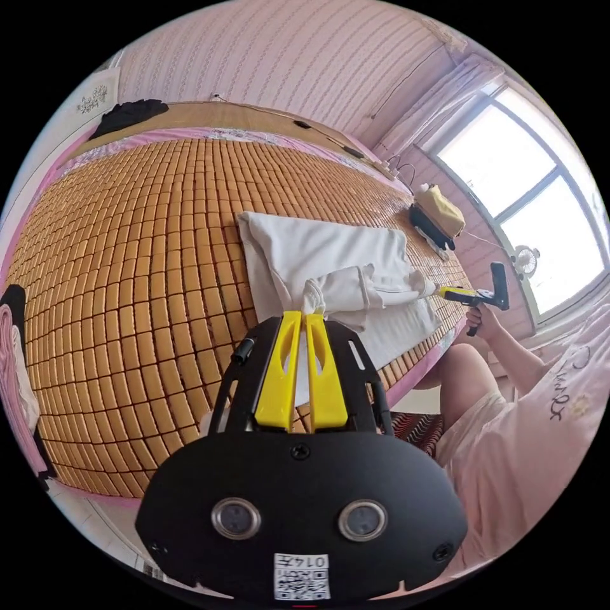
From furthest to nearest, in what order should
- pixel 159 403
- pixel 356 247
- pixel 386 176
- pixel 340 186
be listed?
pixel 386 176 → pixel 340 186 → pixel 356 247 → pixel 159 403

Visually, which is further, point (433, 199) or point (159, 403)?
point (433, 199)

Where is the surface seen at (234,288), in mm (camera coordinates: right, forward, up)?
(-110, 254, 34)

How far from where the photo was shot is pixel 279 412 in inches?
2.44

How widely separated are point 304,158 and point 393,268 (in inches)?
22.01

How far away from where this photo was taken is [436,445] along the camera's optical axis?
0.32 m

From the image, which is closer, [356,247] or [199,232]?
[199,232]

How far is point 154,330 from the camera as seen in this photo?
18.3cm

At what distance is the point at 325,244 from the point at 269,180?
258 millimetres

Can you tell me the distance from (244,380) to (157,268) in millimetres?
260

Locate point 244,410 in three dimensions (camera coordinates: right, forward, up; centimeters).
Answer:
(-2.4, 6.1, -3.8)

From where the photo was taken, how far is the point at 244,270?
273 mm

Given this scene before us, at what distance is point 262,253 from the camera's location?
0.964ft

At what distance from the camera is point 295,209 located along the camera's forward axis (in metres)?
0.40

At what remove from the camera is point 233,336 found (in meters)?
0.23

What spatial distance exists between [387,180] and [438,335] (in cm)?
106.9

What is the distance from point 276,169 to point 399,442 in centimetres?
63.5

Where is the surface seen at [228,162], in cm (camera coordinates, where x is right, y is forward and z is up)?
(-22.5, 37.3, 42.2)

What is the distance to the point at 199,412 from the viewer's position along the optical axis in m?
0.17

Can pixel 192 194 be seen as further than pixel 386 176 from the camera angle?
No

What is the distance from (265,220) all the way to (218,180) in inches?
7.09

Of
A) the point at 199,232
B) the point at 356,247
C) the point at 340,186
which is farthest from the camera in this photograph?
the point at 340,186

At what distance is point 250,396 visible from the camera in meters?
0.07
